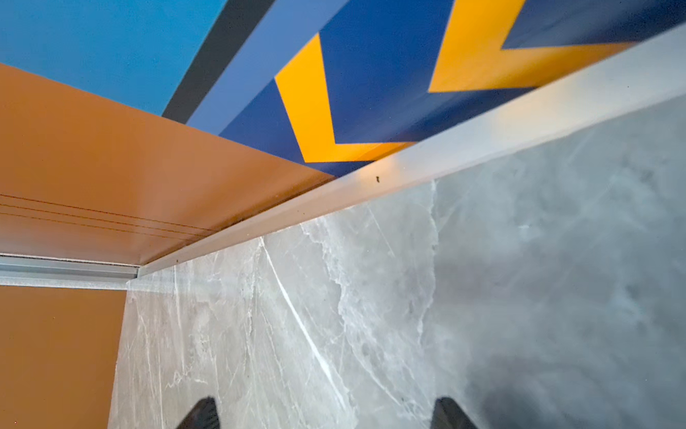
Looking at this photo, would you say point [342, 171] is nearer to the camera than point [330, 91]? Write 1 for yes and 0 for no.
0
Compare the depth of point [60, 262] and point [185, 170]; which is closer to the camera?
Point [185, 170].
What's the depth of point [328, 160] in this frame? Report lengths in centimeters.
19.0 cm.
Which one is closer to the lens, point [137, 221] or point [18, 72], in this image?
Point [18, 72].
